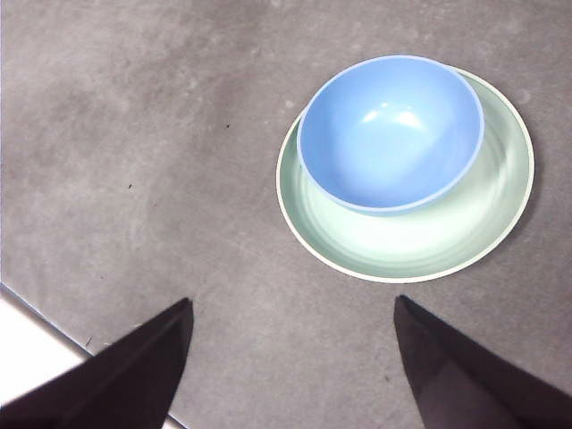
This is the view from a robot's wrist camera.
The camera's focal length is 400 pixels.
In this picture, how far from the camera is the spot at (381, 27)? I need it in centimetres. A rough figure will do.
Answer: about 42 cm
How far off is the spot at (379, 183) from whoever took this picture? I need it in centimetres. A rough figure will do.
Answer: about 35 cm
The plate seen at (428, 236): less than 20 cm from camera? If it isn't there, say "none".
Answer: nope
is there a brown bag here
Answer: nope
